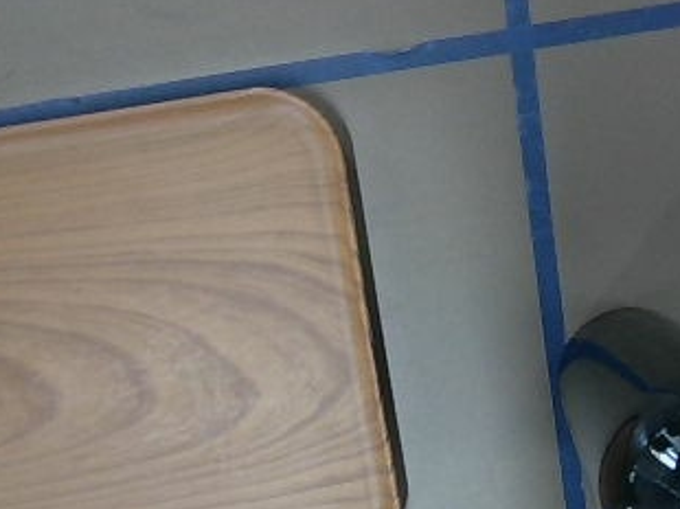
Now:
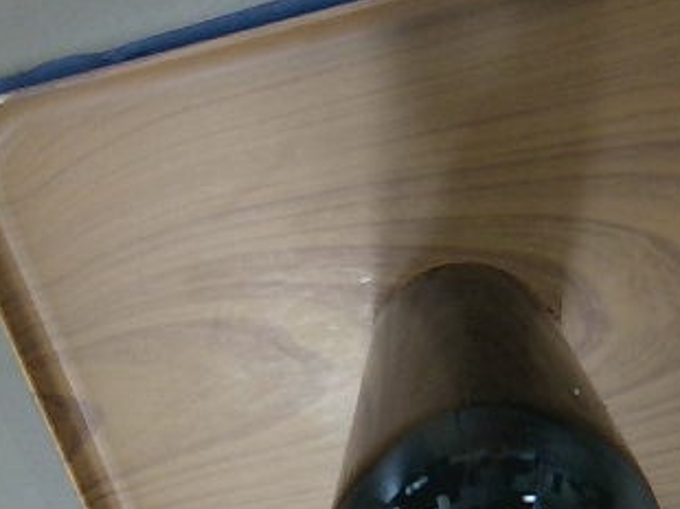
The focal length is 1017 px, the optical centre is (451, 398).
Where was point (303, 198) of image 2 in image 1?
out of view
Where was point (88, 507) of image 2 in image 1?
out of view
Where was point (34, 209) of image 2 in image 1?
out of view
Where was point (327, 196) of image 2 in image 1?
out of view
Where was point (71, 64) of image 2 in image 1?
out of view
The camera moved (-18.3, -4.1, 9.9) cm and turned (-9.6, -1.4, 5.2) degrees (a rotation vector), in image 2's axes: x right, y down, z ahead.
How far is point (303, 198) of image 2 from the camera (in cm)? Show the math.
Same point in image 1: out of view, so can't triangulate
Estimated depth ≈ 34.4 cm
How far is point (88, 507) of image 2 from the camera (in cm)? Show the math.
Same point in image 1: out of view, so can't triangulate
Estimated depth ≈ 38.6 cm
